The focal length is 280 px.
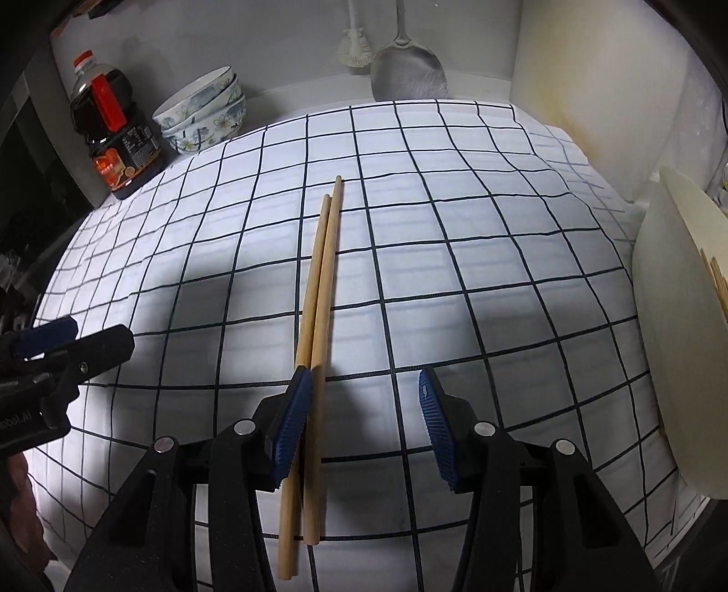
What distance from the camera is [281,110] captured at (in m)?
0.320

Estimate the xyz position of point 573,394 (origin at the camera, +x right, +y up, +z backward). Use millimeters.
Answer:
(110, -44, -113)

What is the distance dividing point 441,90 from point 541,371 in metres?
0.318

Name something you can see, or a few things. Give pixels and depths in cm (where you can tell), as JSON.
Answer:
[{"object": "cream bowl", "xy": [669, 283]}, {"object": "checked cloth", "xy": [455, 273], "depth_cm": 15.7}]

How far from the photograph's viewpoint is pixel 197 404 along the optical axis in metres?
0.128

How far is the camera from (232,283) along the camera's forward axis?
167mm

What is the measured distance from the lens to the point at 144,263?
0.622ft

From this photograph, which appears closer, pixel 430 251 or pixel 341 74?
pixel 430 251

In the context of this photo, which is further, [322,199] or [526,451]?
[322,199]

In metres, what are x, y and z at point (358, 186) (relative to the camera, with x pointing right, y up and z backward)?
(-0.006, 0.096, -0.204)

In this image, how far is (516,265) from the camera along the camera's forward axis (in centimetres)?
15.6

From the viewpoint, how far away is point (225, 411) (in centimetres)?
12.6

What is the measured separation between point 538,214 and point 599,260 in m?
0.059

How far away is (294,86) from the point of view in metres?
0.296

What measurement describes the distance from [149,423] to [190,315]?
3.02 inches

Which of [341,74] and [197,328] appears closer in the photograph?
[197,328]

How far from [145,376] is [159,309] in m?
0.051

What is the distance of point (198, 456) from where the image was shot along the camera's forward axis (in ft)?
0.216
